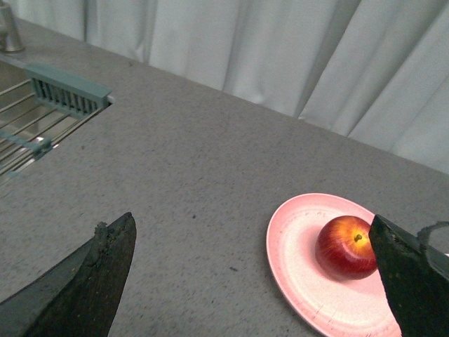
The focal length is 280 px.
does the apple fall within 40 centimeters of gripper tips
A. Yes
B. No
A
